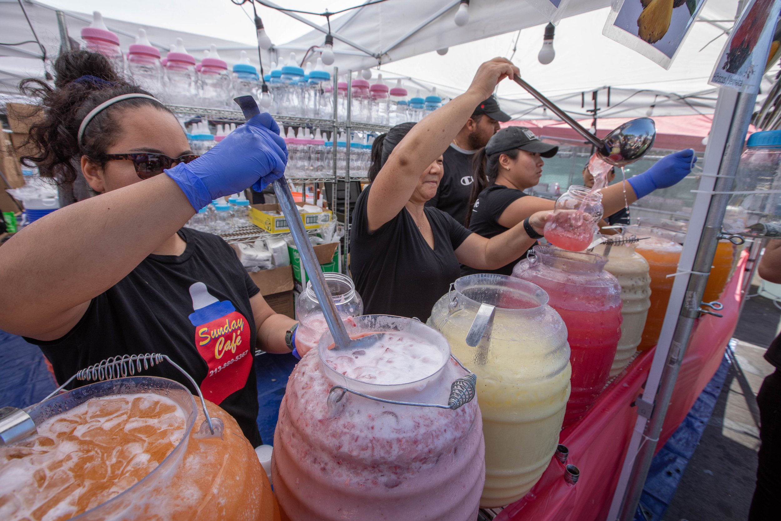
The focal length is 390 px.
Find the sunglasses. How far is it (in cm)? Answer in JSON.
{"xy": [150, 162], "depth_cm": 59.6}
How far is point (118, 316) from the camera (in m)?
0.566
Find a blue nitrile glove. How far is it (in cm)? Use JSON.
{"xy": [234, 162], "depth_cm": 50.3}
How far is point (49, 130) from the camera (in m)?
0.624
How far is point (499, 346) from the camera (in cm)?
45.9
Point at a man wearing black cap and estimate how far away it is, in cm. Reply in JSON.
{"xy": [463, 158], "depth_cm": 168.3}
